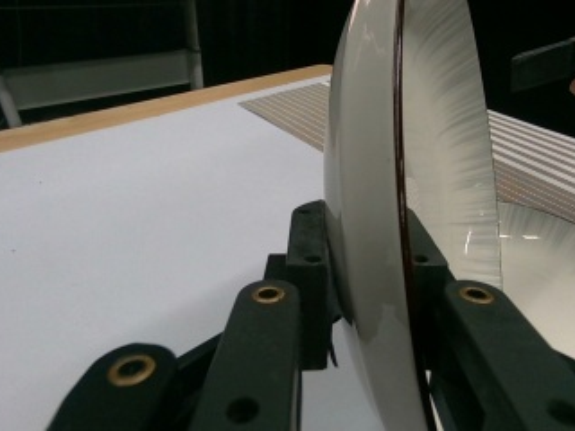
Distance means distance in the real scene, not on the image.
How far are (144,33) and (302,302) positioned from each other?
1805 mm

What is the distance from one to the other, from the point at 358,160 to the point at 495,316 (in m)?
0.037

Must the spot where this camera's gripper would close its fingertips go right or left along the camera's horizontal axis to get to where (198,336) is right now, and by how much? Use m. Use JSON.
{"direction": "left", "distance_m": 0.068}

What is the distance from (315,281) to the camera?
82 millimetres

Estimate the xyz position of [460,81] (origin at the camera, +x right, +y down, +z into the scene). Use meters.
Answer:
(0.085, -0.065, 0.184)

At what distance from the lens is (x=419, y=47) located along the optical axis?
0.166 meters

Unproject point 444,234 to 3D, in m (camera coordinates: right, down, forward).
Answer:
(0.081, 0.010, 0.197)

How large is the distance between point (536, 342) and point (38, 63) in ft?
5.775

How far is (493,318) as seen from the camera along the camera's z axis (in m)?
0.065

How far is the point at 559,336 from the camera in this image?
0.234 meters

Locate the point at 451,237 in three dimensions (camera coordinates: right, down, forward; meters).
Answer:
(0.086, 0.012, 0.198)

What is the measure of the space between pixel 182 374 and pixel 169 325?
7.04 inches

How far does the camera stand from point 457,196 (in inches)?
8.07

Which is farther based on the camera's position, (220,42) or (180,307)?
(220,42)

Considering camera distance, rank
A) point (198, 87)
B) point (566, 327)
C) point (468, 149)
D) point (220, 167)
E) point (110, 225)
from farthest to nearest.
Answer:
point (198, 87)
point (220, 167)
point (110, 225)
point (566, 327)
point (468, 149)

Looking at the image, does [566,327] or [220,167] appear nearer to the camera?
[566,327]

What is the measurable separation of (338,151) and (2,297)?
0.257 metres

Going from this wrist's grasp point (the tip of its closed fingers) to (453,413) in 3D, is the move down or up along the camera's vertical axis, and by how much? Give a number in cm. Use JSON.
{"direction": "down", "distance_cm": 3.0}

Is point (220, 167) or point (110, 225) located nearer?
point (110, 225)

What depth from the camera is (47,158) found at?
37.9cm

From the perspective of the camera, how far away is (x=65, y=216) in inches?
12.22

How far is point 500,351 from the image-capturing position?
0.189 feet

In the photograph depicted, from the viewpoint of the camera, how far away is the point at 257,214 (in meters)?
0.325

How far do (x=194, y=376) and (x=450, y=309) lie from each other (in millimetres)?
47

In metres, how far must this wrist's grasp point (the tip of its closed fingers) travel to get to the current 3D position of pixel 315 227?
0.015

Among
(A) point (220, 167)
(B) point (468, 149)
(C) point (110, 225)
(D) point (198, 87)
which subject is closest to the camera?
(B) point (468, 149)

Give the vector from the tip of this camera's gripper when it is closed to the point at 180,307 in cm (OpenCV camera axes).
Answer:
(-8.3, 5.1, 13.2)
